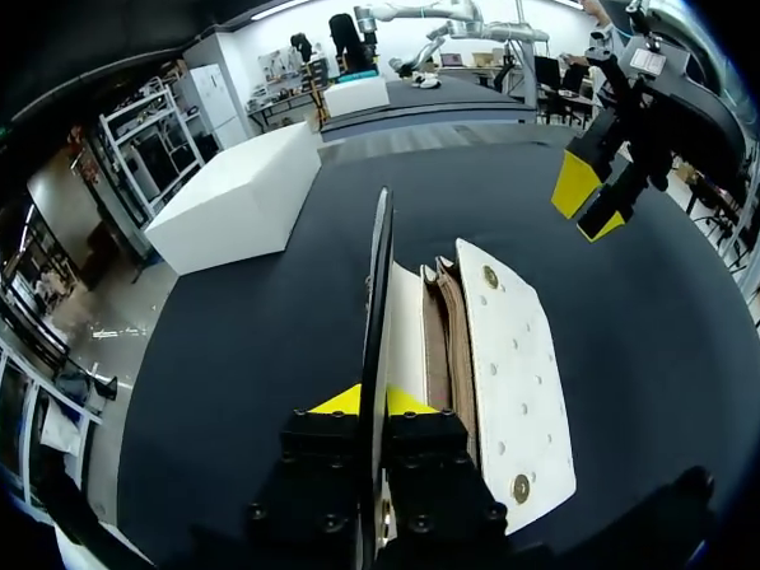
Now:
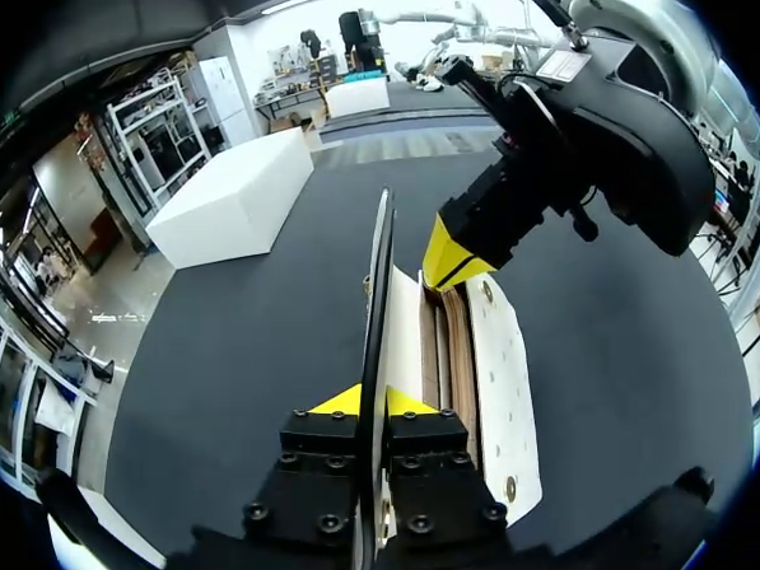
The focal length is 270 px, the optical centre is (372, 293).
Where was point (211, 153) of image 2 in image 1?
[206, 160]
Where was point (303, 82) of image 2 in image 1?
[295, 86]
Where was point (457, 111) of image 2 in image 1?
[459, 105]
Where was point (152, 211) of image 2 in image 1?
[148, 222]
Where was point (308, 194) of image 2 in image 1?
[318, 189]
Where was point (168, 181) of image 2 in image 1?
[163, 191]
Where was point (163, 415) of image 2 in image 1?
[174, 437]
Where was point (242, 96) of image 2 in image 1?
[234, 103]
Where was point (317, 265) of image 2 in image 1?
[340, 261]
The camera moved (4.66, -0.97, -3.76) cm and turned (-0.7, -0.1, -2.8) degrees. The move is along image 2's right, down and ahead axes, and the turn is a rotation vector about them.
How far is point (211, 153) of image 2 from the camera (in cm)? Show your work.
In image 1: (206, 160)
Lens distortion: too large to triangulate
Depth by eye ≈ 333.4 cm
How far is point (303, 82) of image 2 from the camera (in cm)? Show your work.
In image 1: (295, 86)
Lens distortion: too large to triangulate
Depth by eye ≈ 388.8 cm
